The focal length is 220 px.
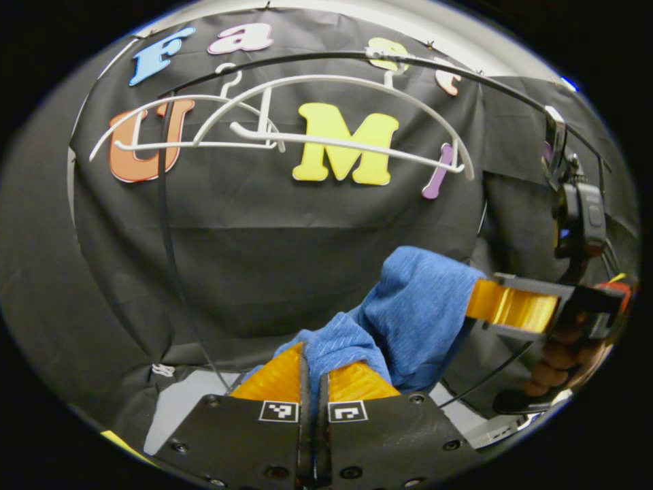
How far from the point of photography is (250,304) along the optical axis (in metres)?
0.741

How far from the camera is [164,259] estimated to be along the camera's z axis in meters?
0.563

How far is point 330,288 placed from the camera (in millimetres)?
802

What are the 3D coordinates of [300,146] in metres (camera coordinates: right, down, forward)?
(-0.071, -0.315, 0.553)

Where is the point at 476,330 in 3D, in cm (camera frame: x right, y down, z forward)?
(78.7, 49.4, 84.9)

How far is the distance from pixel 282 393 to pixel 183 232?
0.635 m

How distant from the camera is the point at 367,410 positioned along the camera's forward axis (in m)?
0.058

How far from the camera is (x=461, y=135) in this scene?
61.0cm

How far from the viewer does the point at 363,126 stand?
565 millimetres

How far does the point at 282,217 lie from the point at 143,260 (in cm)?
50.9

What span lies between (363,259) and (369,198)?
0.250 m

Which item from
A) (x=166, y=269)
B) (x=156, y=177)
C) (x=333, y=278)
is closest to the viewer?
(x=156, y=177)

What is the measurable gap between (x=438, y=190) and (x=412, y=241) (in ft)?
0.823

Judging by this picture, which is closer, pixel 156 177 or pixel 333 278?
pixel 156 177

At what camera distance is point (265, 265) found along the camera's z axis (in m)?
0.685

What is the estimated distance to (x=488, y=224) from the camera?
0.765 metres

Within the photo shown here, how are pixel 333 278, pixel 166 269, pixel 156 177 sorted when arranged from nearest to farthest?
1. pixel 156 177
2. pixel 166 269
3. pixel 333 278

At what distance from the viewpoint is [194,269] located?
2.006 ft

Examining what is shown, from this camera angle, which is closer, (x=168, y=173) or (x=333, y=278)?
(x=168, y=173)

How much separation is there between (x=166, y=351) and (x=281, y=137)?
45.06 inches

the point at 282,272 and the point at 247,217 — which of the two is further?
the point at 282,272

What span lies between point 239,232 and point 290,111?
43.0 cm

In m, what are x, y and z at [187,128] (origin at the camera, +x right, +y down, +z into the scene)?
(-0.371, -0.364, 0.418)
